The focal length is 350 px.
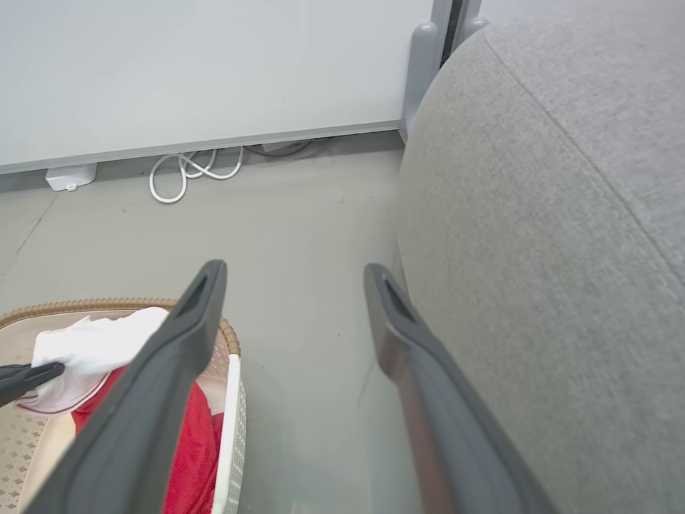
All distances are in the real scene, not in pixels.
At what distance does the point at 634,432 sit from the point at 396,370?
11.0cm

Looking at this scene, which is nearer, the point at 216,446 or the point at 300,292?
the point at 216,446

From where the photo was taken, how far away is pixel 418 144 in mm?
352

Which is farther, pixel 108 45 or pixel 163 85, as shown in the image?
pixel 163 85

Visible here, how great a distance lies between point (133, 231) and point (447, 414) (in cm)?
69.6

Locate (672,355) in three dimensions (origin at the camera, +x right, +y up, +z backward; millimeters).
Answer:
(113, -34, -129)

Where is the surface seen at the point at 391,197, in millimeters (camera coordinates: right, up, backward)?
(90, 114, -679)

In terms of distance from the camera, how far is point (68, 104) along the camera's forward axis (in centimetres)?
55.3

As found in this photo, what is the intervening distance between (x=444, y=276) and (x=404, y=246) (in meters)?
0.127

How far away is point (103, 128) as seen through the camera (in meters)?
0.600

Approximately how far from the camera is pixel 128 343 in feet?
0.899

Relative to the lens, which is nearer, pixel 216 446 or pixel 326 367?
pixel 216 446

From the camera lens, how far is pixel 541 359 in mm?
172

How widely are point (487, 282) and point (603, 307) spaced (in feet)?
0.230

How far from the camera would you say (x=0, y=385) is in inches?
8.38

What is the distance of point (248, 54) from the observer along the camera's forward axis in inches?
21.61

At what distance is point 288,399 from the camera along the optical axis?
0.442 m

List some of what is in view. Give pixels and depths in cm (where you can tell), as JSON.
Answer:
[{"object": "pale partition panel", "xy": [128, 72], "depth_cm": 53.4}, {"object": "basket", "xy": [56, 308], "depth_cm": 32.6}, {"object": "white cable", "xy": [185, 172]}, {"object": "seat", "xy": [593, 250], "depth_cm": 16.1}]
